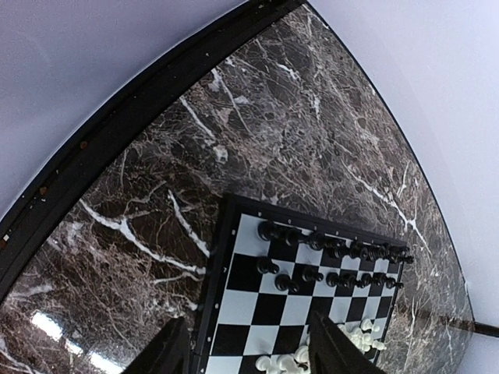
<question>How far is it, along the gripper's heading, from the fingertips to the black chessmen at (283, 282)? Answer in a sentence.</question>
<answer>The remaining forward travel before the fingers are even with the black chessmen at (283, 282) is 11.3 centimeters.</answer>
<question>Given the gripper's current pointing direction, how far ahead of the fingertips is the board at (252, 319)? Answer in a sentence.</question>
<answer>The approach-axis offset between the TCP and the board at (252, 319) is 9.0 centimeters.</answer>
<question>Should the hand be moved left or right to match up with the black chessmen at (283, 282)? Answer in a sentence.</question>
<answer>Horizontally, the black chessmen at (283, 282) is offset from the gripper to the right.</answer>
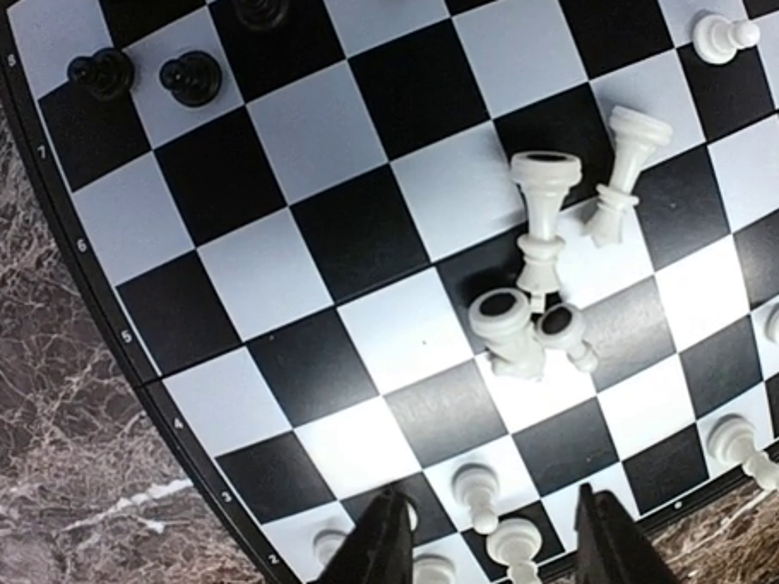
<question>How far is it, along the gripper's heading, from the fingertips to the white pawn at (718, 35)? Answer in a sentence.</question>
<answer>The remaining forward travel before the fingers are even with the white pawn at (718, 35) is 11.3 centimeters.</answer>
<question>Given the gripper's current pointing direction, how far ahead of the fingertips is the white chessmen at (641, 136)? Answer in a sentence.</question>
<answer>The approach-axis offset between the TCP and the white chessmen at (641, 136) is 9.0 centimeters.</answer>
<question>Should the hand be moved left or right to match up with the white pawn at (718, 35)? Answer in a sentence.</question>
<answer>Horizontally, the white pawn at (718, 35) is offset from the gripper to the right.</answer>
